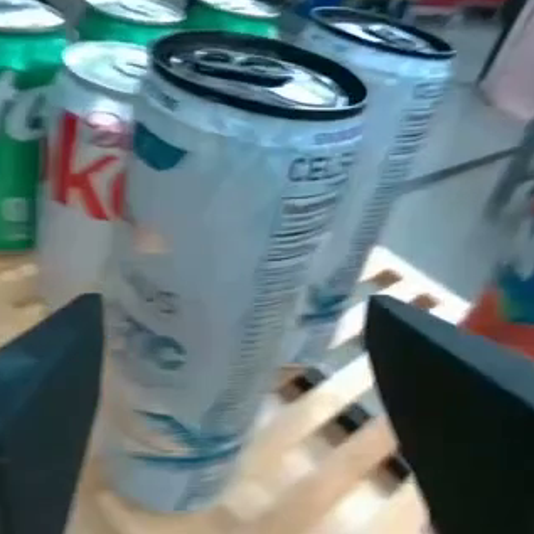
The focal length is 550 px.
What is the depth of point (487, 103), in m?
4.372
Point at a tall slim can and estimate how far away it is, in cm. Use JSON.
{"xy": [226, 251], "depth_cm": 13.6}
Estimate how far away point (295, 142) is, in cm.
11.9
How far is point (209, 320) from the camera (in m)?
0.149
